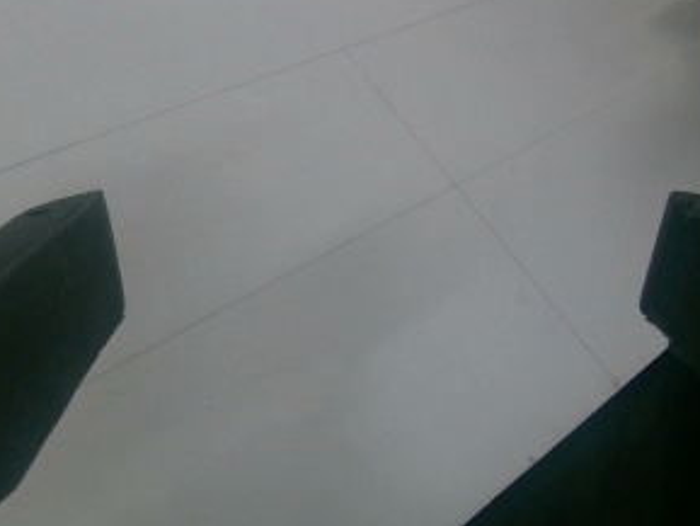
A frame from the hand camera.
Could you estimate how far the spot at [78, 367] is from the camera?
(A) 70.3 cm
(B) 7.4 cm
(C) 15.7 cm
(D) 33.2 cm
(B)
Tell me the depth offset from the spot at [335, 515] to the spot at [323, 59].
(A) 26.7 cm
(B) 15.3 cm
(C) 8.7 cm
(C)
The spot at [449, 54]: less than 20 cm from camera?
(A) Yes
(B) No
(B)
What's the camera depth reading for the spot at [526, 178]?
(A) 24.8 cm
(B) 11.8 cm
(A)
is the camera less than 12 cm away from the spot at [536, 386]
(A) No
(B) Yes
(A)
How far does the camera sit from the spot at [521, 265]?
(A) 22.6 cm
(B) 32.1 cm
(C) 45.6 cm
(A)
